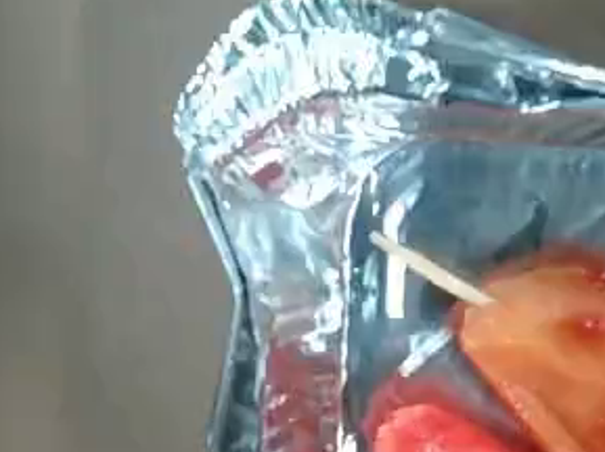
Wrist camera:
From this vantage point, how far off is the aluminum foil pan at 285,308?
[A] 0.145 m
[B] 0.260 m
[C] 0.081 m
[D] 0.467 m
[A]

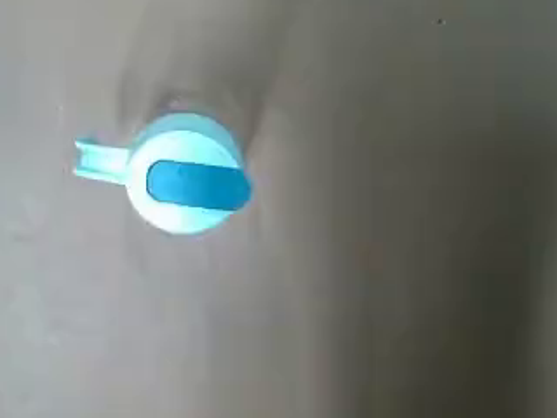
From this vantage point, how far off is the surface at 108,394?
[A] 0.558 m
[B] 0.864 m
[A]

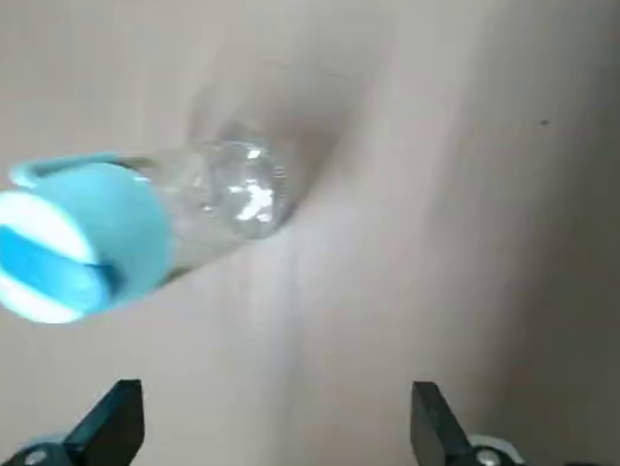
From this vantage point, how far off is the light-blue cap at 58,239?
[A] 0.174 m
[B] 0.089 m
[A]

